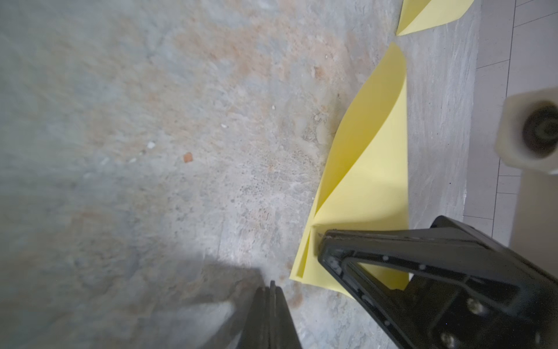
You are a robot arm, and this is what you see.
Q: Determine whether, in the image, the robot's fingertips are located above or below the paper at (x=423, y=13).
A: below
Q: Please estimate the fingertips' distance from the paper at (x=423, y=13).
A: 0.239 metres
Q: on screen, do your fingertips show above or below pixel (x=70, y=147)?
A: below
